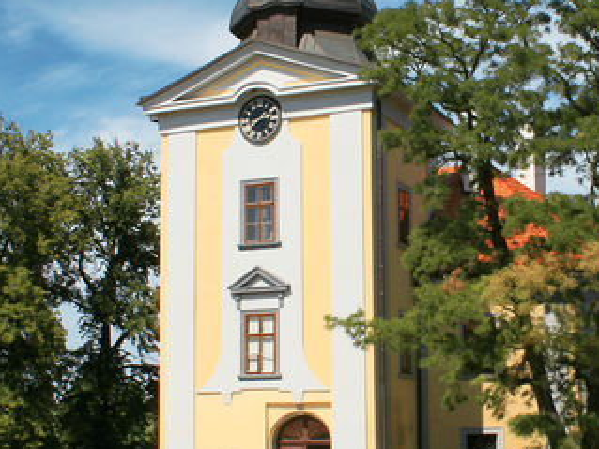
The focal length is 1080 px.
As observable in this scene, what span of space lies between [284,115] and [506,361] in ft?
33.3

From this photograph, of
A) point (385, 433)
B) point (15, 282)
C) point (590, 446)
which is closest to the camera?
point (590, 446)

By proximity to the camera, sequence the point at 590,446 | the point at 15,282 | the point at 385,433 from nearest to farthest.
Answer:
the point at 590,446 → the point at 385,433 → the point at 15,282

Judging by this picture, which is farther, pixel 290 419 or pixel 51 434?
pixel 51 434

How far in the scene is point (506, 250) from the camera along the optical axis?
2613cm

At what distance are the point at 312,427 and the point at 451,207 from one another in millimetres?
9322

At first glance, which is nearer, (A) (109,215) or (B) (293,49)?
(B) (293,49)

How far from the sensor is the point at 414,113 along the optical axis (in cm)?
2660

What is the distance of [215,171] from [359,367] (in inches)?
294

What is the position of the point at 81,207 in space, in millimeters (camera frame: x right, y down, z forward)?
(-7556, -596, 38796)

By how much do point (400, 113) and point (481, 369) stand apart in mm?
9551

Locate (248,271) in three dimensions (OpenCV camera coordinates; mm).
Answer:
(-1424, 1347, 31357)

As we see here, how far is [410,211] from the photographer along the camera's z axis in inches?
1279

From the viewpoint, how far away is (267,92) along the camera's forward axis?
31489 millimetres

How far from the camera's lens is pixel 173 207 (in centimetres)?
3279

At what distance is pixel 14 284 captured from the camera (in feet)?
120

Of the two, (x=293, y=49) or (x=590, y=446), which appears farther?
(x=293, y=49)

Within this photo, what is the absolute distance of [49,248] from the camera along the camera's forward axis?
124 feet

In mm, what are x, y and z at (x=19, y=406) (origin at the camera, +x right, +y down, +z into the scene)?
(-9096, 5971, 36541)

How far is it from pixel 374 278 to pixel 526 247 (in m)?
6.24

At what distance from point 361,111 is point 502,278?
8.26 meters

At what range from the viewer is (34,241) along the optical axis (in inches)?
1504

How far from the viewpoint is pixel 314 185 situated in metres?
30.8
